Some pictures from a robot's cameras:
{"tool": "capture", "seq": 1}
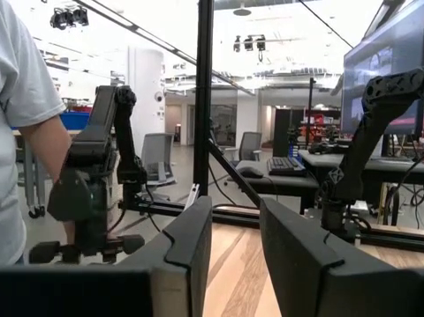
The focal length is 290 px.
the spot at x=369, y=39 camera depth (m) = 1.21
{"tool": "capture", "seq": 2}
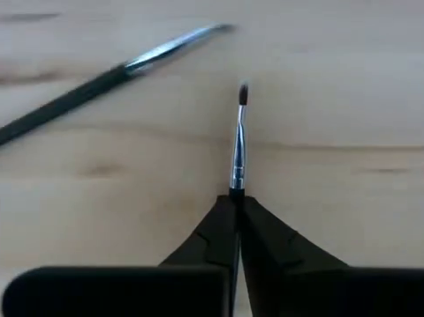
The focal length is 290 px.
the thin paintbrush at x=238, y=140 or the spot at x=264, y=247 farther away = thin paintbrush at x=238, y=140
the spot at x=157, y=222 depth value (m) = 0.12
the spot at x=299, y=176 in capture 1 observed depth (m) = 1.20
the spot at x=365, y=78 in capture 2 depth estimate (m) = 0.11
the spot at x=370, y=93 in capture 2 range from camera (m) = 0.11
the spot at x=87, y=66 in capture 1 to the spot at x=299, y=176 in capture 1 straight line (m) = 4.32
